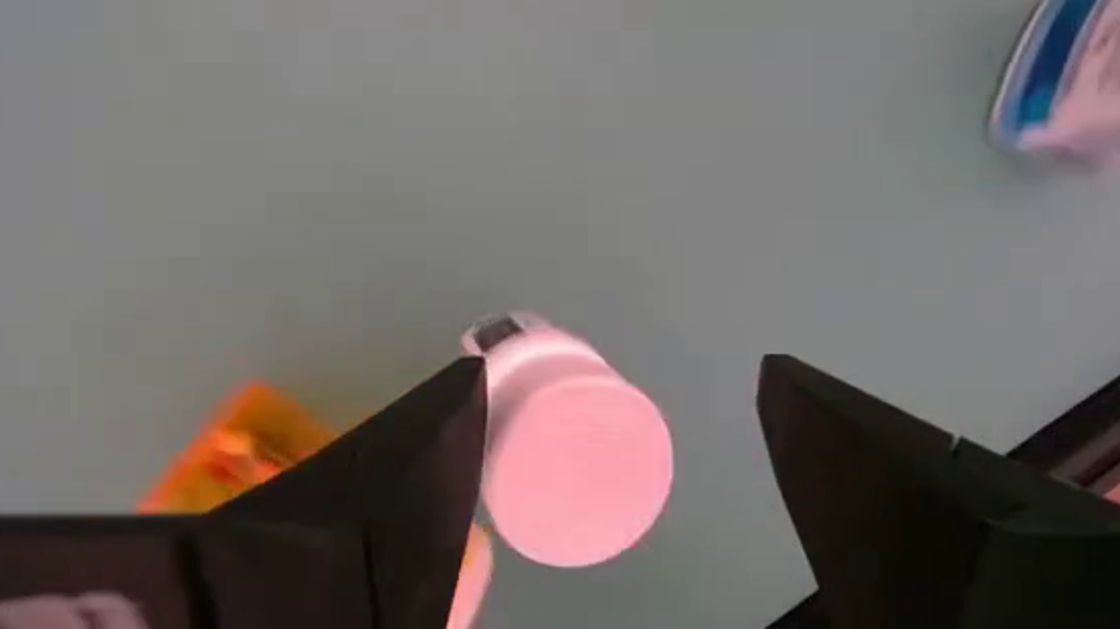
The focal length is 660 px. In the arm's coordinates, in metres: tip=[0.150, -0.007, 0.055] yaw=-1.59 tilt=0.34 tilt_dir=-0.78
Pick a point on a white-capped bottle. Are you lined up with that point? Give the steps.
White-capped bottle: pixel (573, 458)
Going straight down, the gripper lands at: (607, 364)
Error right in the image: about -0.008 m
Error up in the image: about -0.016 m
Image right, in the arm's axes = (cos(yaw), sin(yaw)) = (cos(-1.59), sin(-1.59)) = (-0.019, -1.000)
Image up, in the arm's axes = (-sin(yaw), cos(yaw)) = (1.000, -0.019)
Move = error right * image right + error up * image up = -0.008 * (-0.019, -1.000) + (-0.016) * (1.000, -0.019) = (-0.016, 0.008) m
Goal = tip + move = (0.150, -0.007) + (-0.016, 0.008) = (0.134, 0.001) m
Distance to move = sqrt((-0.016)^2 + 0.008^2) = 0.018 m
Lined up (within 0.02 m)? 0.018 < 0.02, so yes
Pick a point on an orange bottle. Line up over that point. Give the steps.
Orange bottle: pixel (233, 447)
Going straight down, the gripper lands at: (607, 364)
Error right in the image: about -0.076 m
Error up in the image: about -0.031 m
Image right, in the arm's axes = (cos(yaw), sin(yaw)) = (cos(-1.59), sin(-1.59)) = (-0.019, -1.000)
Image up, in the arm's axes = (-sin(yaw), cos(yaw)) = (1.000, -0.019)
Move = error right * image right + error up * image up = -0.076 * (-0.019, -1.000) + (-0.031) * (1.000, -0.019) = (-0.030, 0.077) m
Goal = tip + move = (0.150, -0.007) + (-0.030, 0.077) = (0.120, 0.070) m
Distance to move = sqrt((-0.030)^2 + 0.077^2) = 0.083 m
Lined up to begin with (within 0.02 m)? 0.083 >= 0.02, so no
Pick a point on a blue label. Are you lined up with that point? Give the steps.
Blue label: pixel (1102, 51)
Going straight down, the gripper lands at: (607, 364)
Error right in the image: about 0.153 m
Error up in the image: about 0.069 m
Image right, in the arm's axes = (cos(yaw), sin(yaw)) = (cos(-1.59), sin(-1.59)) = (-0.019, -1.000)
Image up, in the arm's axes = (-sin(yaw), cos(yaw)) = (1.000, -0.019)
Move = error right * image right + error up * image up = 0.153 * (-0.019, -1.000) + 0.069 * (1.000, -0.019) = (0.066, -0.154) m
Goal = tip + move = (0.150, -0.007) + (0.066, -0.154) = (0.216, -0.161) m
Distance to move = sqrt(0.066^2 + (-0.154)^2) = 0.168 m
Lined up (within 0.02 m)? 0.168 >= 0.02, so no
